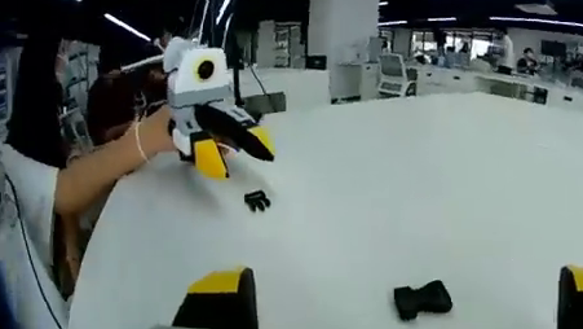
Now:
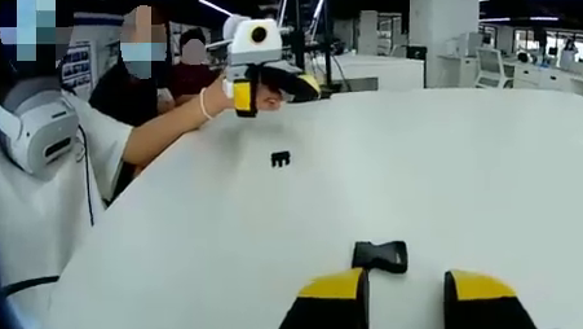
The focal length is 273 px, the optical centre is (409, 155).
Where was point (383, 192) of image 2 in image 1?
[397, 221]
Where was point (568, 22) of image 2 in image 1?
[465, 21]
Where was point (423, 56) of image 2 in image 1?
[323, 65]
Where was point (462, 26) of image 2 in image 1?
[360, 32]
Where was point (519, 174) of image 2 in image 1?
[494, 182]
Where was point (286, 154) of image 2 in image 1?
[261, 195]
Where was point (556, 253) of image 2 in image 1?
[560, 242]
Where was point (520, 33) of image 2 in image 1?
[417, 34]
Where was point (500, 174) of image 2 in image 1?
[480, 185]
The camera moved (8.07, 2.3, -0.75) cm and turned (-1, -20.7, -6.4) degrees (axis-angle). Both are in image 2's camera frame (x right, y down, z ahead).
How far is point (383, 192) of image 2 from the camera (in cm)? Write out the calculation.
In image 1: (397, 221)
Lens distortion: small
With the camera's turn undone = (397, 221) rotated by (1, 20.7, 6.4) degrees = (491, 223)
Disparity in x = 491 − 383 = 108 px
Pixels from centre = 491 − 409 = 82 px
Depth = (focal length × move right − pixels from centre × move ahead) / disparity = (273 × 8.07 − 82 × (-0.75)) / 108 = (2203.11 − (-61.5)) / 108 = 2264.61 / 108 = 21.0 cm
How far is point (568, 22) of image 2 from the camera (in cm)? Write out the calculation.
In image 1: (465, 21)
Lens distortion: too large to triangulate
Depth ≈ 439.5 cm
